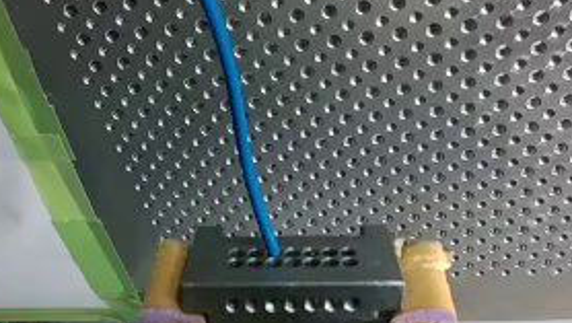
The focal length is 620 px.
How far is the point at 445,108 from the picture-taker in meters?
0.408

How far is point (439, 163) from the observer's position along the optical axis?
0.440 metres

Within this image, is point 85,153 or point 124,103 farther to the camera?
point 85,153

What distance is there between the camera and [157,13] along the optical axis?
38.5cm

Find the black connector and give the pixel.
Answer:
[291,284]

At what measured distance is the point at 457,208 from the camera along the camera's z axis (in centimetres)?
46.7

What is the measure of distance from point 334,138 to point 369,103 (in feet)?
0.126

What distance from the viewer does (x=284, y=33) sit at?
38.9 cm

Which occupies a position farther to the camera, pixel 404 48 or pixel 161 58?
pixel 161 58

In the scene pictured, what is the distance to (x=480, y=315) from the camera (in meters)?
0.550

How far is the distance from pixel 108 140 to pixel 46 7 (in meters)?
0.108

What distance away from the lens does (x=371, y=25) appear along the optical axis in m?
0.375

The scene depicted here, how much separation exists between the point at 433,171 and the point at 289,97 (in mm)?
118

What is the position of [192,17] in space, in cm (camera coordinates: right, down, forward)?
(-5.8, -8.9, 38.4)

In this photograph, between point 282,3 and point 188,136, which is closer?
point 282,3

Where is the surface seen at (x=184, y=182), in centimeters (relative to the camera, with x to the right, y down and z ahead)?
(-7.9, 1.6, 48.2)

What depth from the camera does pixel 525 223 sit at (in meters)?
0.469

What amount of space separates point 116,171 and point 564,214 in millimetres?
341
